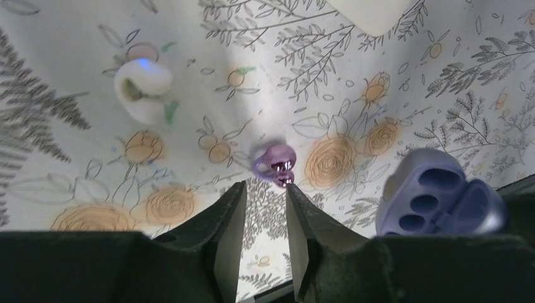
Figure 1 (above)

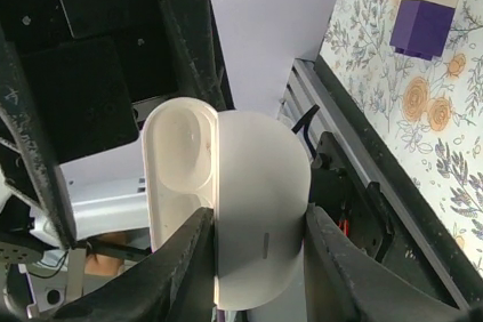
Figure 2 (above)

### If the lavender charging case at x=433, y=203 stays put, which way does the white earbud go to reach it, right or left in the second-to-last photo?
right

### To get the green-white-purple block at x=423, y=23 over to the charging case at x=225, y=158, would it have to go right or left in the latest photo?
left

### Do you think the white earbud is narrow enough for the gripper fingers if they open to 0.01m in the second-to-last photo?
no

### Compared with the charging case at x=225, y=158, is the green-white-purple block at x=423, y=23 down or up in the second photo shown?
up

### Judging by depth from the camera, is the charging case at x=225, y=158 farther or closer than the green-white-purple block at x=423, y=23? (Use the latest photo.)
closer

